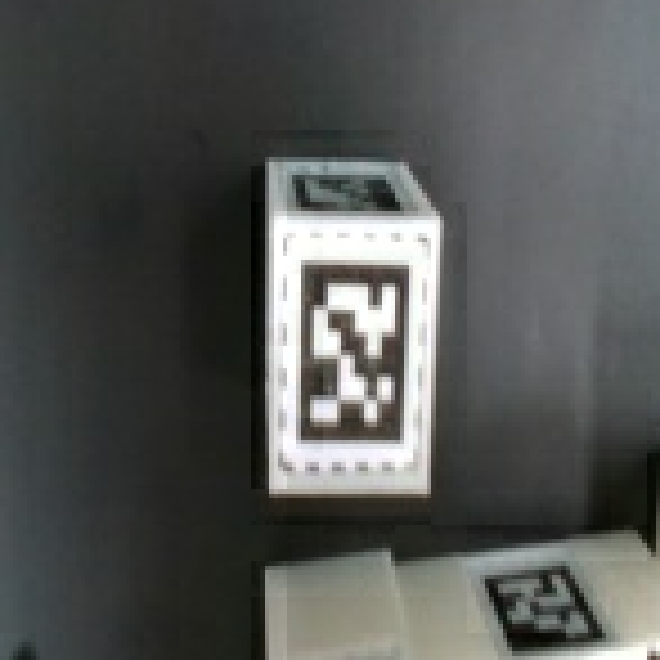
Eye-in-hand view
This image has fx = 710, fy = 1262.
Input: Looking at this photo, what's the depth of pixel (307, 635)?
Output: Approximately 6.0 inches.
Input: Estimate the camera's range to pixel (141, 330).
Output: 6.1 inches from the camera.
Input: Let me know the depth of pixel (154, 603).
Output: It's 6.6 inches away.
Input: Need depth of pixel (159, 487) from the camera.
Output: 6.4 inches or so.
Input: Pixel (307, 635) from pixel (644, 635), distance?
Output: Approximately 2.7 inches.
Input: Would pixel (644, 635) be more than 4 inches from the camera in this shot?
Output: Yes
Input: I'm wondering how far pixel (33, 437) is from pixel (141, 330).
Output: It's about 1.1 inches.
